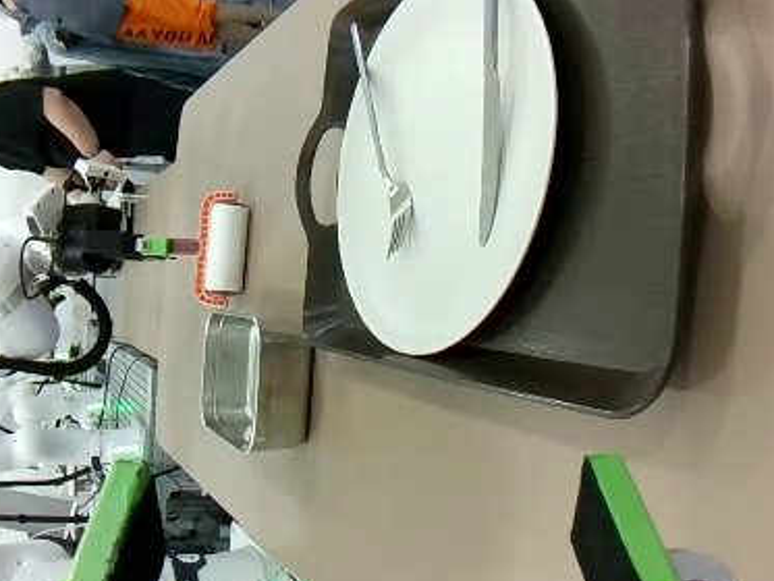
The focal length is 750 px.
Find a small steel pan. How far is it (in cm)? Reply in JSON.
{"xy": [254, 380], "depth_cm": 66.3}
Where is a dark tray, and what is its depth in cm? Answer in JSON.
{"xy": [631, 121], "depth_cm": 35.5}
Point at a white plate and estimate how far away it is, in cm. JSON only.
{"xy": [451, 158], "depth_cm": 47.8}
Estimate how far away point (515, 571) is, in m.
0.40
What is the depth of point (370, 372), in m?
0.57
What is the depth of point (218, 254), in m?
0.86
